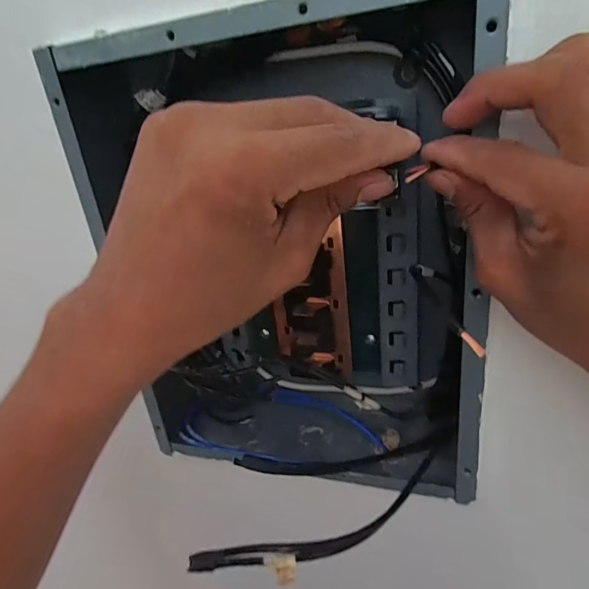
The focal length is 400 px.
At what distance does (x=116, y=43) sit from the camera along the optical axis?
0.215 meters

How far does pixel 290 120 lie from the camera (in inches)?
5.13

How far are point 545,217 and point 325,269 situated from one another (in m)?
0.180

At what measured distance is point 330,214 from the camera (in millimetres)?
159

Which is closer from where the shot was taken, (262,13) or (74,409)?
(74,409)

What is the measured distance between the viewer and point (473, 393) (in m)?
0.232

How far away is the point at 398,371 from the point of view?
0.310 meters

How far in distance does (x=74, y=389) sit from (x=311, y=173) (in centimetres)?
11.5

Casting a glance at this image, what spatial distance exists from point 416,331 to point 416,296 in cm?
2.8

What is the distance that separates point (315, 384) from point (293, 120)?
0.262m

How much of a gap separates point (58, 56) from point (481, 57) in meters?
0.226

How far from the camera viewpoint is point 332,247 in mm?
295

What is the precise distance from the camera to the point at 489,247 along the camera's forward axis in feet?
0.555

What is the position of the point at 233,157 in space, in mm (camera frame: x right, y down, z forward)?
(-16, -37, 108)

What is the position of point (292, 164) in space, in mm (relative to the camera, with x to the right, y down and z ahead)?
(-1, -39, 119)

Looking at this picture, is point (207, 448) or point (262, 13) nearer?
point (262, 13)

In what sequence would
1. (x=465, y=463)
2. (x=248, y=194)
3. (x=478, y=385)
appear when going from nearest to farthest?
(x=248, y=194) < (x=478, y=385) < (x=465, y=463)

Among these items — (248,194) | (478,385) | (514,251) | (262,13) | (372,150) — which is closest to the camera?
(248,194)

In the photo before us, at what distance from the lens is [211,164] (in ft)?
0.355

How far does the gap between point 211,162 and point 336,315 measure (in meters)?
0.224

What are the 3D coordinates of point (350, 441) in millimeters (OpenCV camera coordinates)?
(47, 121, 332)

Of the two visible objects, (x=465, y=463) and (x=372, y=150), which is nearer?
(x=372, y=150)

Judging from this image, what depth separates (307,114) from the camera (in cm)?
13.4
